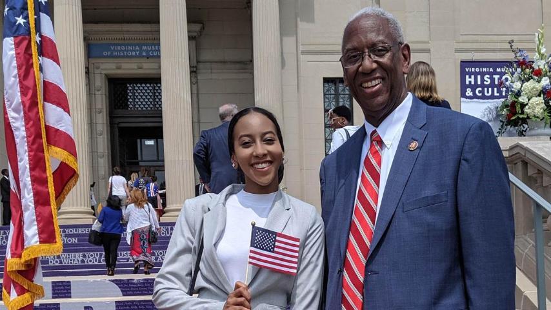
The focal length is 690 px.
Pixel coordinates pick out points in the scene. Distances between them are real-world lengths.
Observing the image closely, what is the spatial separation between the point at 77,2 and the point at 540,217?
19.2m

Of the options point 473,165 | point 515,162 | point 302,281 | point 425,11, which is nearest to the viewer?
point 473,165

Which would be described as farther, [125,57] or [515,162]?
[125,57]

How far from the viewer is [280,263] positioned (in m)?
3.16

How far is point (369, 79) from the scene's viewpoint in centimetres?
298

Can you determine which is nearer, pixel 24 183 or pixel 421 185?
pixel 421 185

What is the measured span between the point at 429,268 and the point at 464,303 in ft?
0.61

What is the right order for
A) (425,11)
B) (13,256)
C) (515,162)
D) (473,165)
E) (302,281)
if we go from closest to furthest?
(473,165) → (302,281) → (13,256) → (515,162) → (425,11)

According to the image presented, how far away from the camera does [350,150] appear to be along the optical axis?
3.26 meters

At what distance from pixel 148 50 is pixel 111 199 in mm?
13523

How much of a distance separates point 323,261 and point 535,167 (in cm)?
394

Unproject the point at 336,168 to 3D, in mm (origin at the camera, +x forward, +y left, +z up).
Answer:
(3312, -294, -64)

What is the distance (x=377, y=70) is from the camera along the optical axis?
2.97 meters

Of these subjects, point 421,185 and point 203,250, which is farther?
point 203,250

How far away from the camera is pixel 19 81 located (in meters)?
5.80

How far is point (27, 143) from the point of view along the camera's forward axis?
5.73 meters

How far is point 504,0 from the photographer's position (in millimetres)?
25594

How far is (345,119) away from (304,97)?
17.1 m

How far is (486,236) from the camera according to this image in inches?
103

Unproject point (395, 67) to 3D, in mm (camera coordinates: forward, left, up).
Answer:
(2996, -525, 381)

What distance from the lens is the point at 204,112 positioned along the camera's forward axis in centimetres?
2692

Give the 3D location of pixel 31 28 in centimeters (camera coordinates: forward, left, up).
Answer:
(587, 208, 108)

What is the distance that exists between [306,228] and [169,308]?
0.75 m
